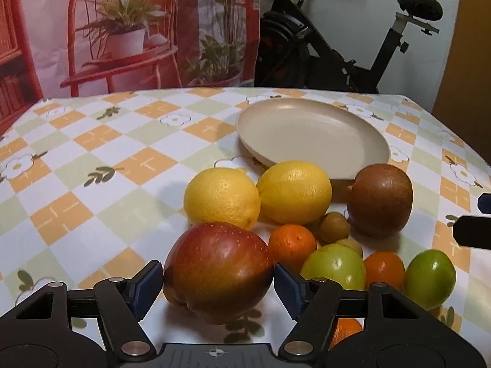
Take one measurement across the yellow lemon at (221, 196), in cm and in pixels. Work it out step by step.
Physical size ~ 5.7 cm
Edges: (184, 193), (260, 200)
Size in the image = sqrt((260 - 184)**2 + (200 - 193)**2) = 76 px
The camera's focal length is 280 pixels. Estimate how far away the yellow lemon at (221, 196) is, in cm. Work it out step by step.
Depth = focal length * physical size / size in the image = 280 * 5.7 / 76 = 21.0 cm
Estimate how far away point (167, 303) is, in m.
0.185
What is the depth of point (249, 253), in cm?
13.8
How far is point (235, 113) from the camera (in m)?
0.401
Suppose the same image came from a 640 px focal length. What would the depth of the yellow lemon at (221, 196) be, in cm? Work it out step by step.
Depth = focal length * physical size / size in the image = 640 * 5.7 / 76 = 48.0 cm
